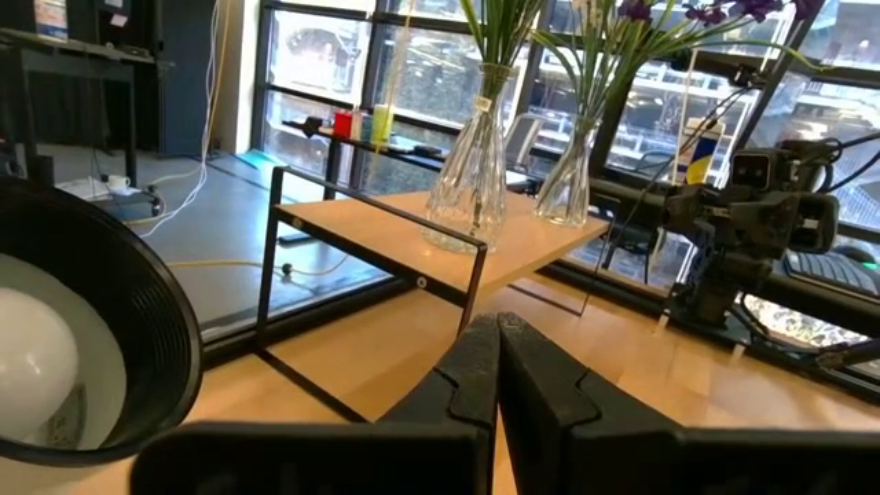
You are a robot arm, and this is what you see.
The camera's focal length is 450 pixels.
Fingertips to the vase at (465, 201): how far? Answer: 24.8 cm
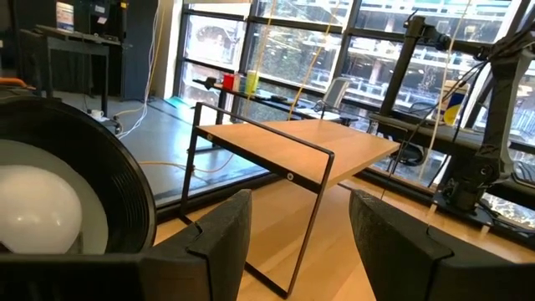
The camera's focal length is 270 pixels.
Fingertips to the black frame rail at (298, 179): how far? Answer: 16.5 cm
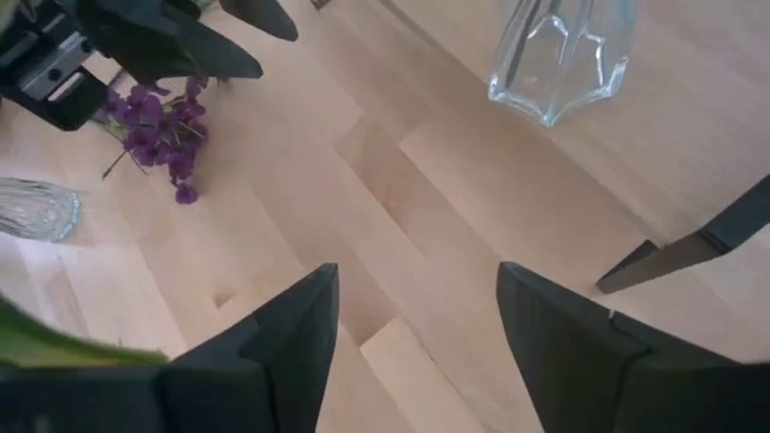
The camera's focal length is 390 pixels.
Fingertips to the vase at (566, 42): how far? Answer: 15.4 cm
